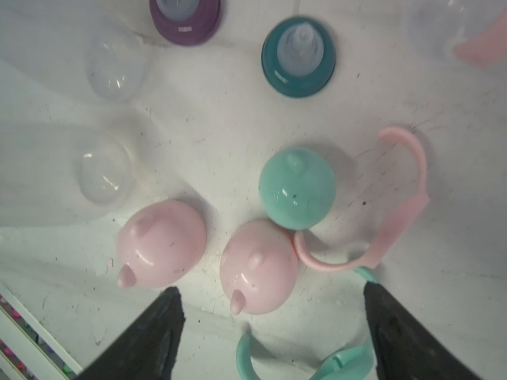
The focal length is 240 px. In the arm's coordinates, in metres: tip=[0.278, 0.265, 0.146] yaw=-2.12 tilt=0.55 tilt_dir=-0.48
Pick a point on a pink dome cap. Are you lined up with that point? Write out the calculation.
Pink dome cap: at (259, 266)
Going straight down, the gripper lands at: (277, 242)
Error right in the picture: about -0.014 m
Error up in the picture: about -0.014 m
Picture right, in the arm's axes = (cos(yaw), sin(yaw)) = (cos(-2.12), sin(-2.12)) = (-0.522, -0.853)
Picture up, in the arm's axes = (-sin(yaw), cos(yaw)) = (0.853, -0.522)
Move = error right * picture right + error up * picture up = -0.014 * (-0.522, -0.853) + (-0.014) * (0.853, -0.522) = (-0.005, 0.019) m
Target = tip + move = (0.278, 0.265) + (-0.005, 0.019) = (0.273, 0.284) m
Length of the move = sqrt((-0.005)^2 + 0.019^2) = 0.01965 m
Lined up (within 0.02 m)? 0.01965 < 0.02, so yes
